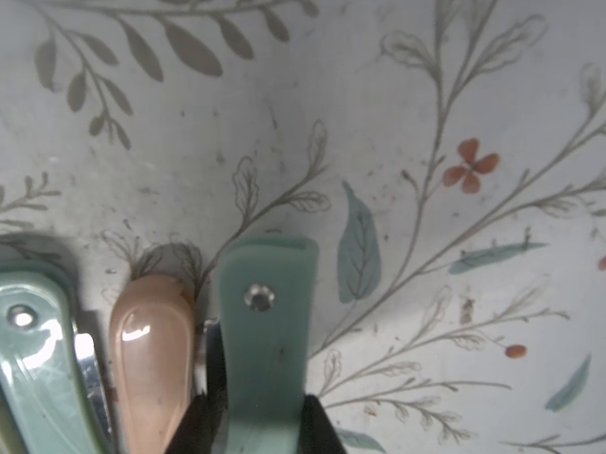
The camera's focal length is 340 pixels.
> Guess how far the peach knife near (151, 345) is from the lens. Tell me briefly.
Its depth is about 3.3 inches.
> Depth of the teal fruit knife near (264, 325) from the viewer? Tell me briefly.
3.0 inches.
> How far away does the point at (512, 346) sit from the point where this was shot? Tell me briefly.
4.9 inches.
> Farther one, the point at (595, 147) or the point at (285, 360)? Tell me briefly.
The more distant is the point at (595, 147).
